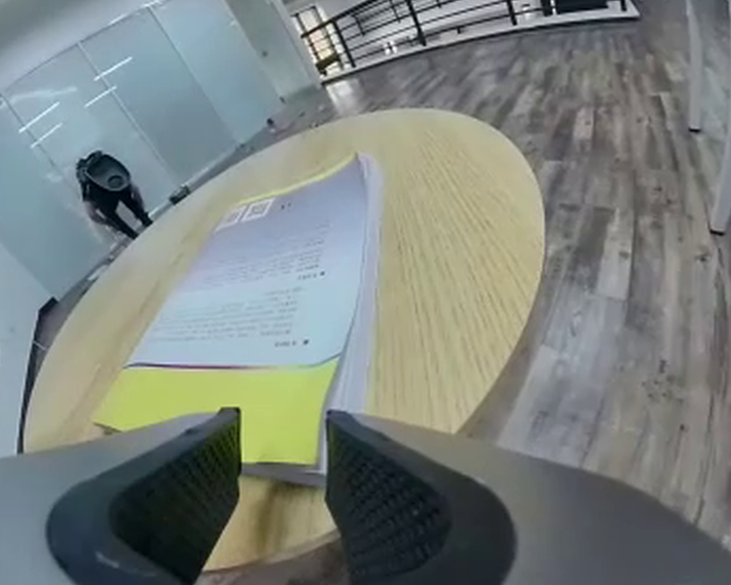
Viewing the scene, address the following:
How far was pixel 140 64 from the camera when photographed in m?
2.724

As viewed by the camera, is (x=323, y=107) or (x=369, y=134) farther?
(x=323, y=107)

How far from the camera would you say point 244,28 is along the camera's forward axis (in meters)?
3.840

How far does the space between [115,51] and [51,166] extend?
5.347 ft

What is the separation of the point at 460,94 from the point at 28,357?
420.4cm

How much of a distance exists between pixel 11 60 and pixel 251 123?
3287 mm

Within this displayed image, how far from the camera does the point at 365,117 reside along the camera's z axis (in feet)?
1.444

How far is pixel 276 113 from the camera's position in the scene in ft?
14.519

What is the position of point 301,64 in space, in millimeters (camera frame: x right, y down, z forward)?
(-900, -3846, 4596)

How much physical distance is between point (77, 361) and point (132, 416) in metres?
0.186

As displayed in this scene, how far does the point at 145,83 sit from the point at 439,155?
4455 mm

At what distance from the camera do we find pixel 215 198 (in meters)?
0.455

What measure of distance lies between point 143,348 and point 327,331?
155mm

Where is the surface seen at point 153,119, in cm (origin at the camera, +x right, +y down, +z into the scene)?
(-255.5, -217.2, 307.2)

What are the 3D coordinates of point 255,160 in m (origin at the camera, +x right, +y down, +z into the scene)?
(-0.188, -0.236, 0.516)

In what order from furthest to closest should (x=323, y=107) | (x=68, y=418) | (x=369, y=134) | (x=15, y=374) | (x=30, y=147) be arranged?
(x=323, y=107)
(x=30, y=147)
(x=15, y=374)
(x=369, y=134)
(x=68, y=418)

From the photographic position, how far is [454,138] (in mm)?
292

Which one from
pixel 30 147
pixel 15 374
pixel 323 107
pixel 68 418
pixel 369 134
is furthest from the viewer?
pixel 323 107

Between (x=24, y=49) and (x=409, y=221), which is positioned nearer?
(x=409, y=221)

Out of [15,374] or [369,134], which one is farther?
[15,374]

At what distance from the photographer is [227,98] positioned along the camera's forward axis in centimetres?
376.3

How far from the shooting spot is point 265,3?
12.455 ft

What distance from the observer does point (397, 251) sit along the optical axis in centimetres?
21.1
